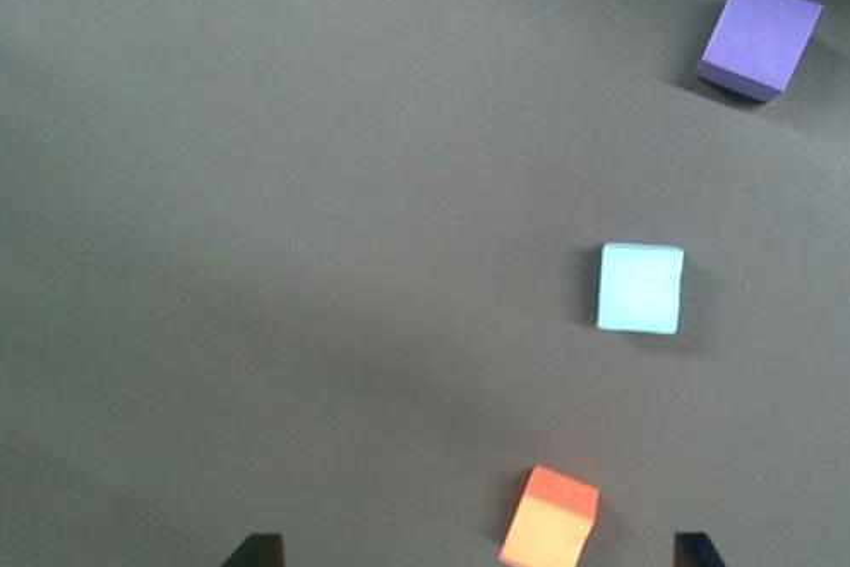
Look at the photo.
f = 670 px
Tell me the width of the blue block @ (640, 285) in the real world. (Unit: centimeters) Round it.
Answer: Around 6 cm.
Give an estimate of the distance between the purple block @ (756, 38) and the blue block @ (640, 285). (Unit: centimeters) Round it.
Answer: Around 19 cm.
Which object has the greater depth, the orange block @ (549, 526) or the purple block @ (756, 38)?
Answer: The orange block.
